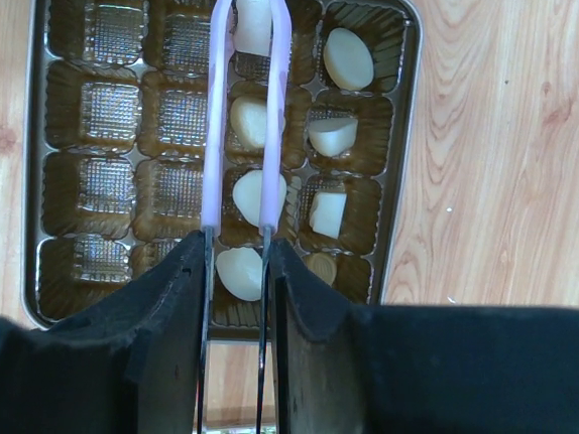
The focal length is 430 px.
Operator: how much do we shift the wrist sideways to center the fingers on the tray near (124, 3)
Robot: From here, 2.6 inches to the left.
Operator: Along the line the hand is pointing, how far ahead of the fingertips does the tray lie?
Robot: Approx. 5.7 inches.
